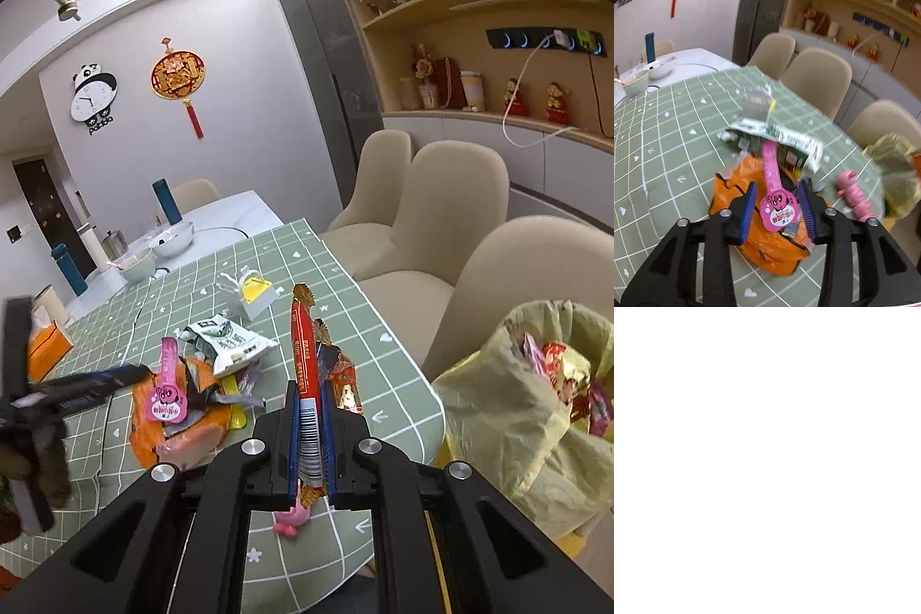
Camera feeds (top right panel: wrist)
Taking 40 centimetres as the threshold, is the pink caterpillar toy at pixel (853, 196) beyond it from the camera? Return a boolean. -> false
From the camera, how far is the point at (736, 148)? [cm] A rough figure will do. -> 25
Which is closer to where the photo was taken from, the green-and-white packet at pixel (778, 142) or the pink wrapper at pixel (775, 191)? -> pink wrapper
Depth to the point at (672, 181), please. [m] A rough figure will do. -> 0.19
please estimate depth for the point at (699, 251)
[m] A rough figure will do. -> 0.14
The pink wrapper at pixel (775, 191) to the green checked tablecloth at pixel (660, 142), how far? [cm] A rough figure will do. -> 25
